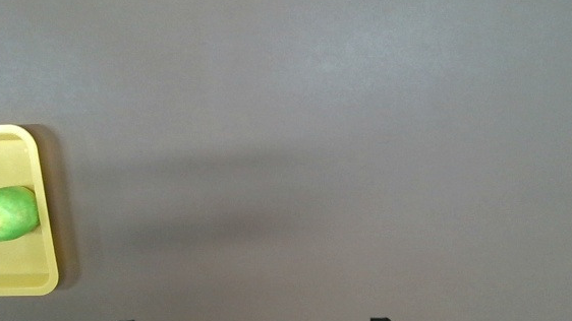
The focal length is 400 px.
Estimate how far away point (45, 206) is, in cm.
57.5
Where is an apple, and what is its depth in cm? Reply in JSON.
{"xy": [5, 212], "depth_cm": 53.5}
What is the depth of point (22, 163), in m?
0.58
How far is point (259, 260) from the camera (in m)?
0.60
